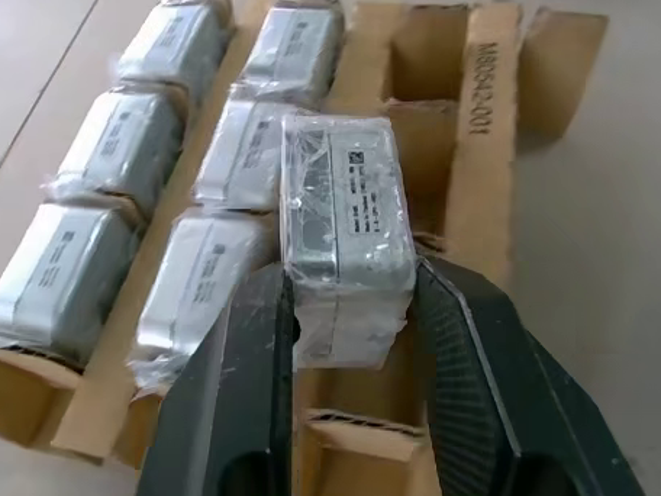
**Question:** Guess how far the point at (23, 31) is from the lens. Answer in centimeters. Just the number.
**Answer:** 28.3

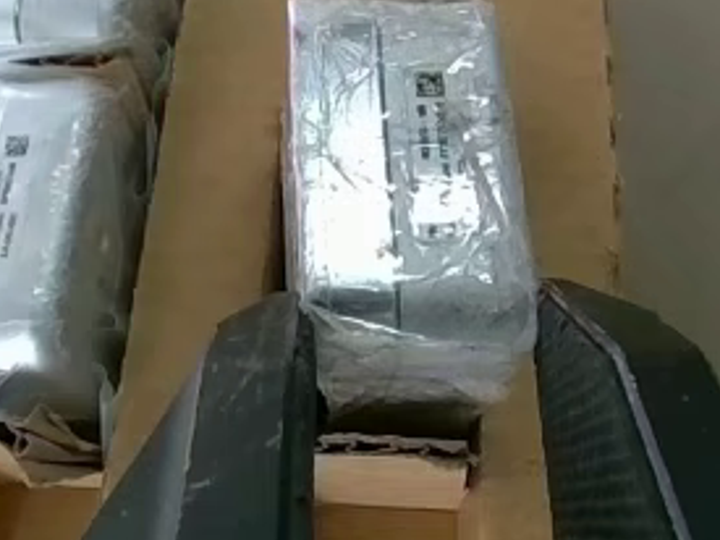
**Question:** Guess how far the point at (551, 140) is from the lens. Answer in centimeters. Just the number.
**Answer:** 13.1

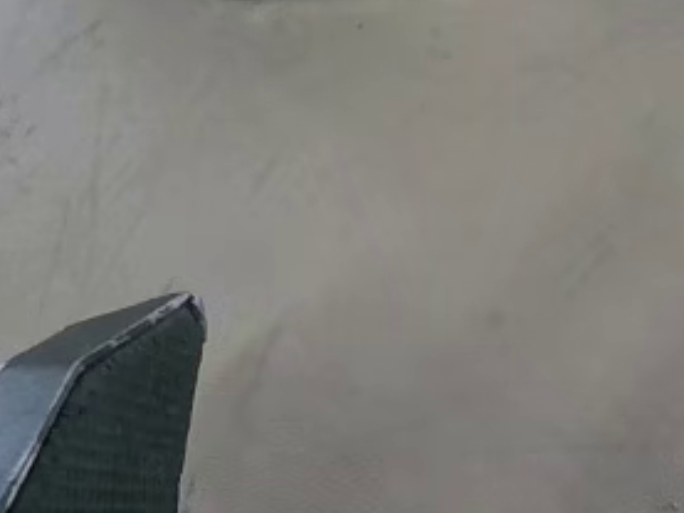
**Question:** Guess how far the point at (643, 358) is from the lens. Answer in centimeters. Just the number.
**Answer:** 12.0

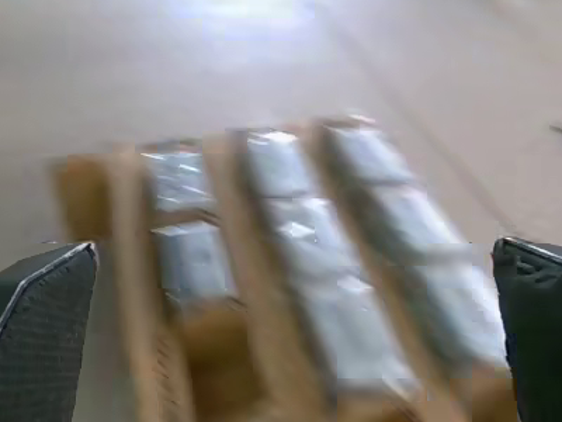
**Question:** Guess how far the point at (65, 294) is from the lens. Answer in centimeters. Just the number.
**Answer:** 8.4

